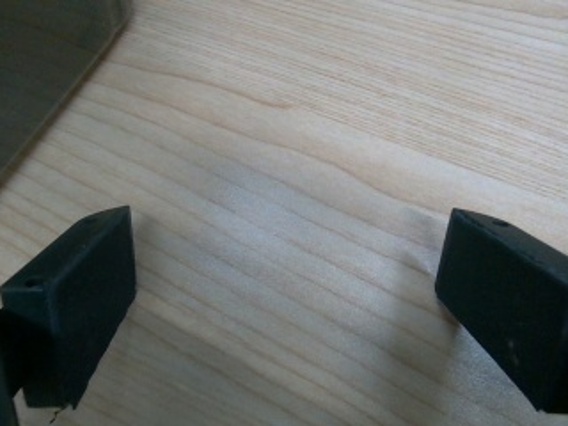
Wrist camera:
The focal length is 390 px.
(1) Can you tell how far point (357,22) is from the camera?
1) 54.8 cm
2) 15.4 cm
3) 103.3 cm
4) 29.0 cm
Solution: 2
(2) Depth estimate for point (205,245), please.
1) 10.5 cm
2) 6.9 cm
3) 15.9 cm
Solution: 1
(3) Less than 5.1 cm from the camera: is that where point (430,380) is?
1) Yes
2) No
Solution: 2
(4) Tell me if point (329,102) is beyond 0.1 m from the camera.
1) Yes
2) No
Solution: 1
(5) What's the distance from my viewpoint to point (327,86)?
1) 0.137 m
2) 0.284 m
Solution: 1
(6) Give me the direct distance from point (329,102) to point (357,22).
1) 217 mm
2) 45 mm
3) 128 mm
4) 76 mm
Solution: 2
